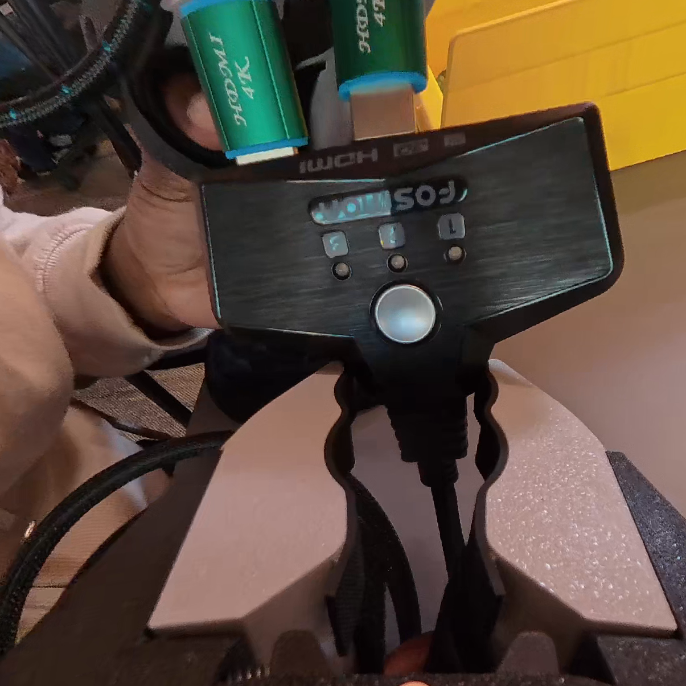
If I'm looking through this camera, how far away is pixel (270, 667)? In mm, please. Digits only.
Answer: 63
Seen from the camera, which is farther off, pixel (325, 578) or pixel (222, 376)?
Answer: pixel (222, 376)
What distance separates pixel (134, 120) from the camera? In mm, please. Digits only.
Answer: 145
Camera-to-pixel (301, 401) range? In mm, please. Digits only.
Answer: 109
